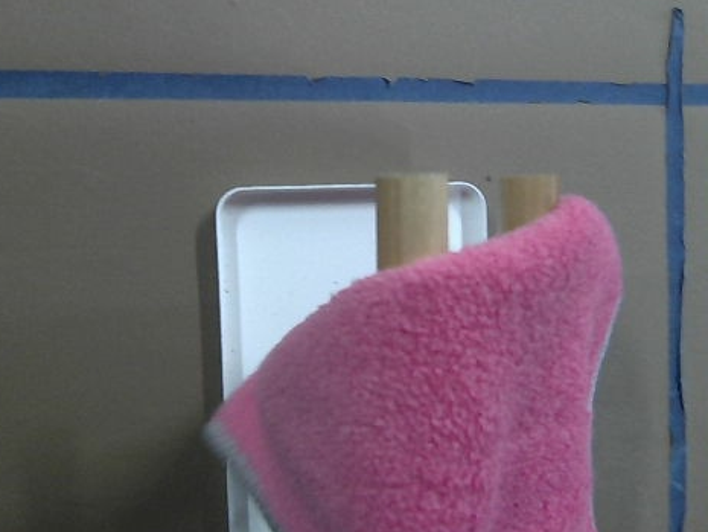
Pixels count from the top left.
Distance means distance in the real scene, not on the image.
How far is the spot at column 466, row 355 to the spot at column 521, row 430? ~2.1 cm
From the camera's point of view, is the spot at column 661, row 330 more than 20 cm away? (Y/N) Y
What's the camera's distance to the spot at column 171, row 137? ~26.5 cm
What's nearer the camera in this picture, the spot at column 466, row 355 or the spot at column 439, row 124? the spot at column 466, row 355
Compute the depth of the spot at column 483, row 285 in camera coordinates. ~14.4 cm
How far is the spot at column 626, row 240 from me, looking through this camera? ~31.6 cm
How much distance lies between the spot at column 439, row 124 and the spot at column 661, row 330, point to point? ~14.1 cm
